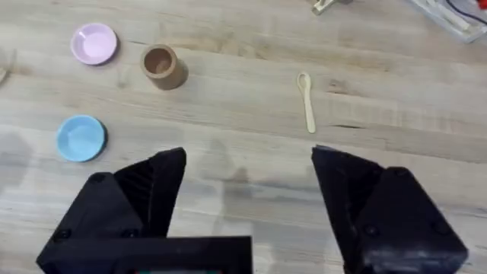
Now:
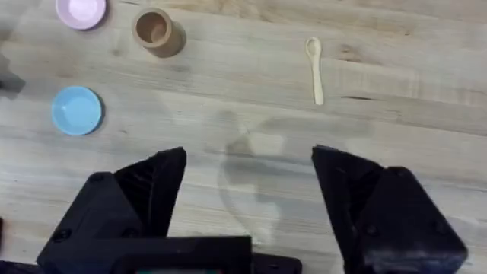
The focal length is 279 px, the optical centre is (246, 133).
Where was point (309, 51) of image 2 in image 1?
[300, 84]
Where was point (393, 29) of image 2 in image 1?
[374, 66]
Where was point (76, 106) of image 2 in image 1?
[80, 133]
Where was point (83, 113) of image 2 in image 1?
[86, 140]
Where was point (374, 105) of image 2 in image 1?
[363, 133]
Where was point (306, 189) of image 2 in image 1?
[302, 215]
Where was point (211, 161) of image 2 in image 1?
[209, 188]
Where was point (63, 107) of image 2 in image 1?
[68, 135]
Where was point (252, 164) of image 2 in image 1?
[249, 190]
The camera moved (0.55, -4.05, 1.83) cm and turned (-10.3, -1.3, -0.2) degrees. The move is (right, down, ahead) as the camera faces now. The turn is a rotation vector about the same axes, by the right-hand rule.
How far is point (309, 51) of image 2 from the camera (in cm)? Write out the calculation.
In image 1: (300, 84)
Lens distortion: small
Without the rotation = (300, 84) rotated by (10.3, 1.3, 0.2) degrees = (310, 30)
Parallax in y = 30 − 51 = -21 px
Pixels from centre = 30 − 133 = -103 px
Depth = (focal length × move down − pixels from centre × move ahead) / parallax = (279 × (-4.05) − (-103) × 1.83) / (-21) = (-1129.95 − (-188.49)) / (-21) = -941.46 / (-21) = 44.8 cm
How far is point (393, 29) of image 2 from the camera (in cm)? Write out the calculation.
In image 1: (374, 66)
Lens distortion: small
Without the rotation = (374, 66) rotated by (10.3, 1.3, 0.2) degrees = (390, 9)
Parallax in y = 9 − 29 = -20 px
Pixels from centre = 9 − 133 = -124 px
Depth = (focal length × move down − pixels from centre × move ahead) / parallax = (279 × (-4.05) − (-124) × 1.83) / (-20) = (-1129.95 − (-226.92)) / (-20) = -903.03 / (-20) = 45.2 cm
